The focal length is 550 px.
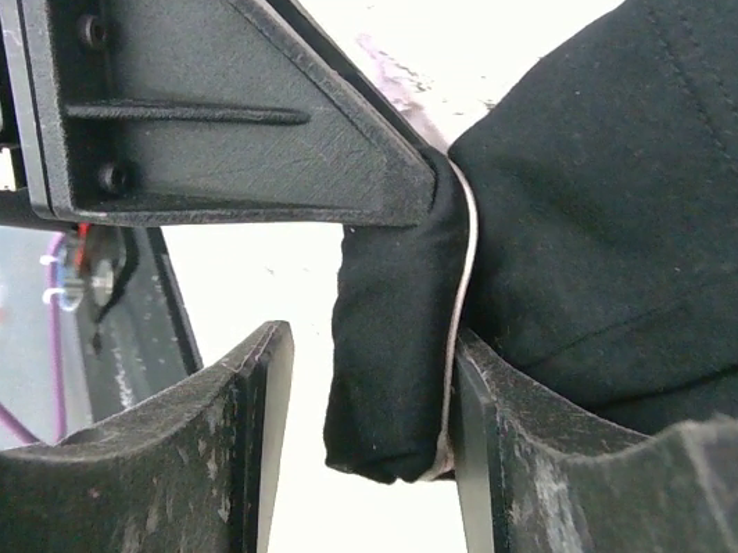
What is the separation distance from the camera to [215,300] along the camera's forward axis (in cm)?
26.4

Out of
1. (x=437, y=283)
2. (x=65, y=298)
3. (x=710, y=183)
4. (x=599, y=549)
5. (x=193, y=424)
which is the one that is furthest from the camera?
(x=65, y=298)

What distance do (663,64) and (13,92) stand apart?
134mm

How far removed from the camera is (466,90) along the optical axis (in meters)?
0.159

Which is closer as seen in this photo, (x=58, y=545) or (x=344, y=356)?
(x=58, y=545)

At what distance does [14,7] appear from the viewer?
10.6 cm

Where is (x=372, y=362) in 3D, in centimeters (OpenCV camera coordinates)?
(0.1, 2.1, 13.4)

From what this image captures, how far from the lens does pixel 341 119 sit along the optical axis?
120 millimetres

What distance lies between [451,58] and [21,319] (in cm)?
55.4

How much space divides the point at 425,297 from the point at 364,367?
2.5 cm

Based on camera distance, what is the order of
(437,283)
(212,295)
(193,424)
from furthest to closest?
(212,295)
(437,283)
(193,424)

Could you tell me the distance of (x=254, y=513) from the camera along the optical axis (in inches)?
4.23

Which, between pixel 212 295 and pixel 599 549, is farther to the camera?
pixel 212 295

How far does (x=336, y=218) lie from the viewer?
0.422ft

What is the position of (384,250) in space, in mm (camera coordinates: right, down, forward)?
(4, -6, 134)

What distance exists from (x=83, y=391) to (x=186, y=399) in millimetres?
351

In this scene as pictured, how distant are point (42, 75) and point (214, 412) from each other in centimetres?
7.7

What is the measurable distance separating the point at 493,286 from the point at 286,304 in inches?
4.31

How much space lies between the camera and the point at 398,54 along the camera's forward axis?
7.16 inches

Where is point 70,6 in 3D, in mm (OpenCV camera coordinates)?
(-60, -54, 109)

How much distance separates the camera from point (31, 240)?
55.4 centimetres

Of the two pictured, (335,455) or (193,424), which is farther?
(335,455)

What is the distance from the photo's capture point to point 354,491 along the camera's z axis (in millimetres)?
185
